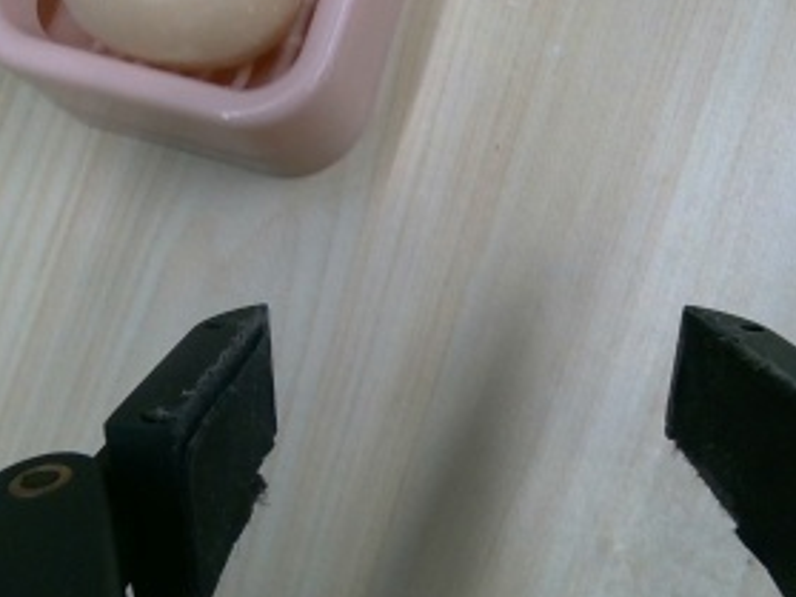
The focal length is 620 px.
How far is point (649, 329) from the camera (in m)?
0.149
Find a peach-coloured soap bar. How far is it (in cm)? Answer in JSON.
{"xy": [189, 15], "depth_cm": 11.9}
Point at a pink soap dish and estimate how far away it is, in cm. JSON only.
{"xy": [269, 115], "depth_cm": 12.2}
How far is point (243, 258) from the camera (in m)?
0.155
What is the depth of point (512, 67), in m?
0.153
